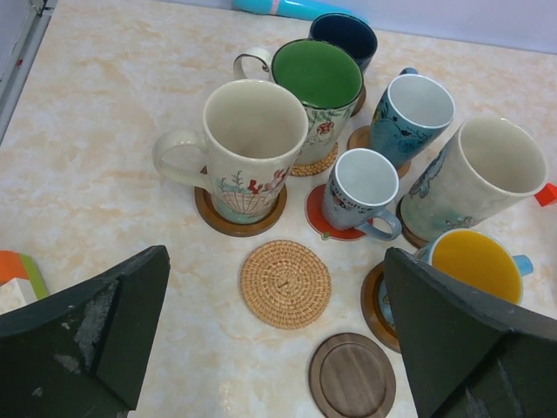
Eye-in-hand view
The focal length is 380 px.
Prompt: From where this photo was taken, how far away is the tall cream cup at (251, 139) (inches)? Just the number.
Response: 15.7

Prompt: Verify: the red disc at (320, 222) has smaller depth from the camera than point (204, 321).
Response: no

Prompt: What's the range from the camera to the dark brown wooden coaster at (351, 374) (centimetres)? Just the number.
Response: 37.7

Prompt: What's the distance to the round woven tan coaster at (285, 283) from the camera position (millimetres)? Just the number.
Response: 410

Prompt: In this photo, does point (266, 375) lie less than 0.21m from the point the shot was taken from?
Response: no

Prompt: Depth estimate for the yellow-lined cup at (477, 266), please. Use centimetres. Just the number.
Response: 35.6

